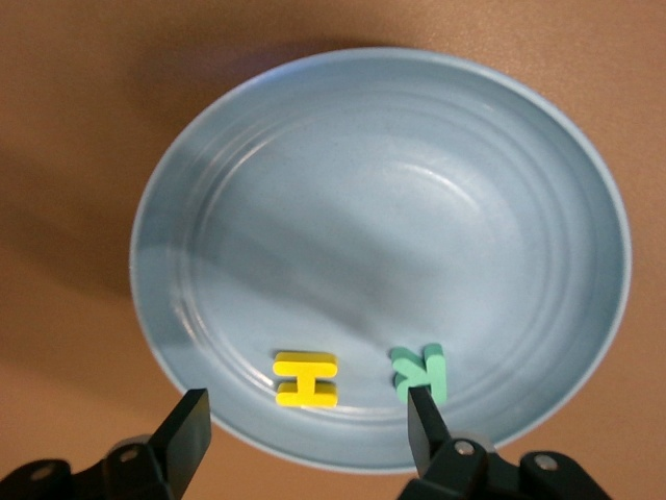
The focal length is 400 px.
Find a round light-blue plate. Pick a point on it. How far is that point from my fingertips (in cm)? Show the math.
Where the fingertips would meet: at (308, 398), depth ~ 16.4 cm
Round light-blue plate: at (541, 156), depth ~ 14.1 cm
Ahead = object depth - fingertip depth = 14.1 - 16.4 = -2.3 cm
Right of the fingertips ~ 8.3 cm
Down from the fingertips ~ -9.3 cm
Total distance = sqrt(ahead**2 + right**2 + down**2) = sqrt((-2.3)**2 + 8.3**2 + (-9.3)**2) = 12.7 cm
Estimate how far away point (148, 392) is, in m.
0.222
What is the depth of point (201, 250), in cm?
17.1
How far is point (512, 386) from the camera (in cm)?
18.9
